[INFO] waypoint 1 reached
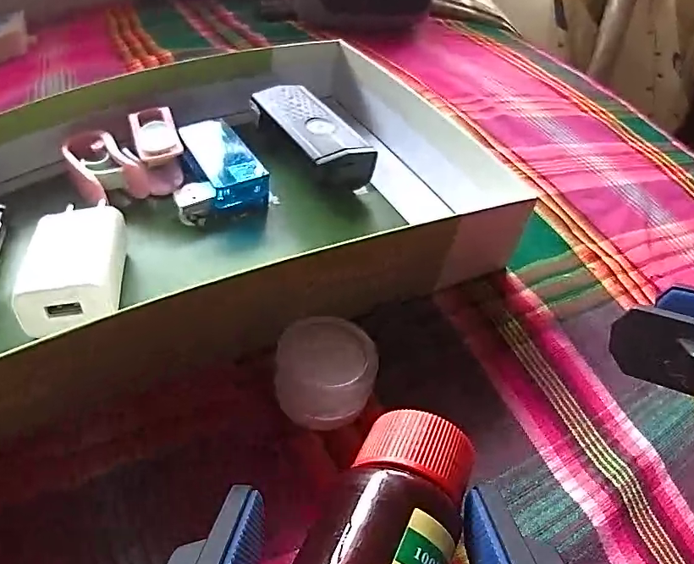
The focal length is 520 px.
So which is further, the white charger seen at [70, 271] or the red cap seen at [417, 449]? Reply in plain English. Seen from the camera, of the white charger seen at [70, 271] and the red cap seen at [417, 449] the further one is the white charger.
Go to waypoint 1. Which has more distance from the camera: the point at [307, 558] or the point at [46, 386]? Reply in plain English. As for the point at [46, 386] and the point at [307, 558], the farther away is the point at [46, 386].
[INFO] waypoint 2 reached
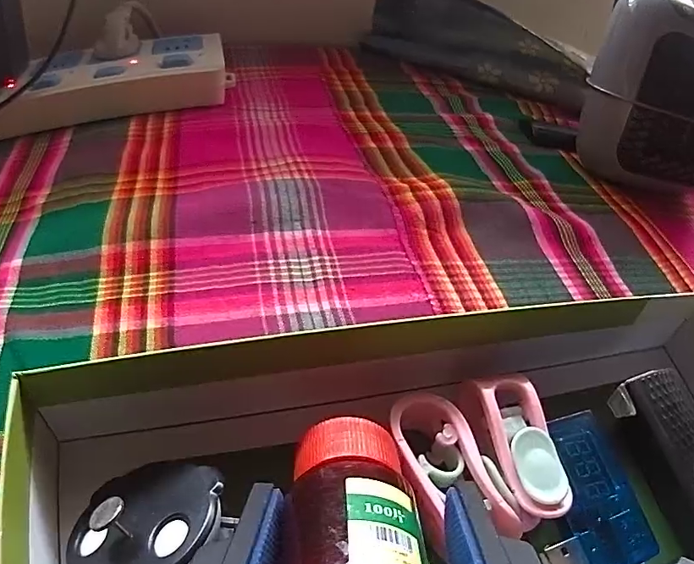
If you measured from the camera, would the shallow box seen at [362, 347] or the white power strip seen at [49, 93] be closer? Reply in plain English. Comparing how far the shallow box seen at [362, 347] and the white power strip seen at [49, 93] are from the camera, the nearer is the shallow box.
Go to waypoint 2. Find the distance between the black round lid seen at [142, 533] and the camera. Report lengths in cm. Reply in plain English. The picture puts the black round lid seen at [142, 533] at a depth of 10.2 cm.
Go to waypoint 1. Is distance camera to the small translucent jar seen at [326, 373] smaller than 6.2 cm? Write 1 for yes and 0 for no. 0
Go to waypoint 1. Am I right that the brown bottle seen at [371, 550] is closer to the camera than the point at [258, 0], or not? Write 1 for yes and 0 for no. 1
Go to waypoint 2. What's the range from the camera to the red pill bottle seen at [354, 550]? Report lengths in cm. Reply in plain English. The red pill bottle seen at [354, 550] has a depth from the camera of 8.8 cm.
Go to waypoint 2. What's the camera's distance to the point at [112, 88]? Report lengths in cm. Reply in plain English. The point at [112, 88] is at a depth of 27.3 cm.
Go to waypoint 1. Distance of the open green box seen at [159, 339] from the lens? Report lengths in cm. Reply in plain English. Looking through the camera, the open green box seen at [159, 339] is about 12.7 cm away.
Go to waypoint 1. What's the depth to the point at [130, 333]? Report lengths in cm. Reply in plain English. By my estimate, the point at [130, 333] is 12.0 cm from the camera.
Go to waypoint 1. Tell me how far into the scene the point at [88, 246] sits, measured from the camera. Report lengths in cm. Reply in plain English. Measured from the camera, the point at [88, 246] is 15.0 cm away.
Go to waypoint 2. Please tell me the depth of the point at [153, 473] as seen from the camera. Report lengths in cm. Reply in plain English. From the lens, the point at [153, 473] is about 12.0 cm away.
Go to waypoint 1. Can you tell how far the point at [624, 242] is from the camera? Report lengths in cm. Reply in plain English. The point at [624, 242] lies at roughly 22.3 cm from the camera.
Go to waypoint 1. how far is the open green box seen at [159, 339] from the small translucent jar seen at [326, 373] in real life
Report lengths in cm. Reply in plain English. The distance from the small translucent jar seen at [326, 373] to the open green box seen at [159, 339] is 4.4 cm.
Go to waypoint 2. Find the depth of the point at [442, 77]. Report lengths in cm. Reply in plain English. Seen from the camera, the point at [442, 77] lies at a depth of 38.6 cm.
